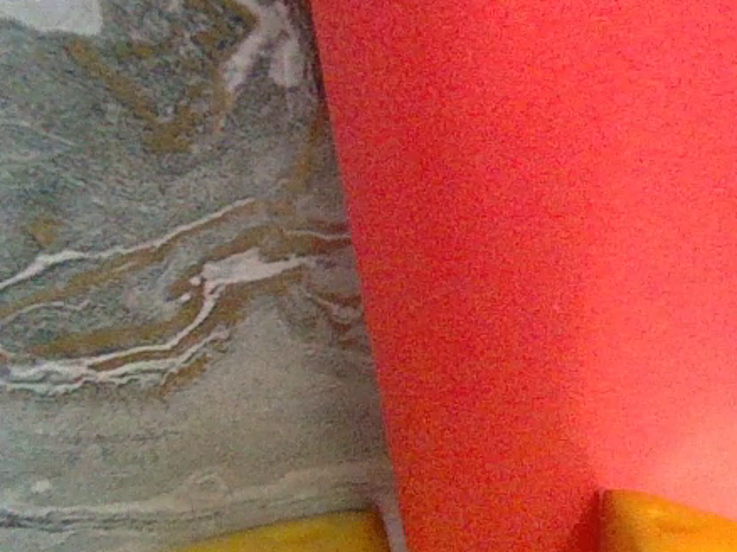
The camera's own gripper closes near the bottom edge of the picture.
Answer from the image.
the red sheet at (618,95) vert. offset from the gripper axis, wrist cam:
Up 0.058 m.
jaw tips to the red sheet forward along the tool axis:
0.010 m.
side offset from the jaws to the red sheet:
Right 0.016 m.
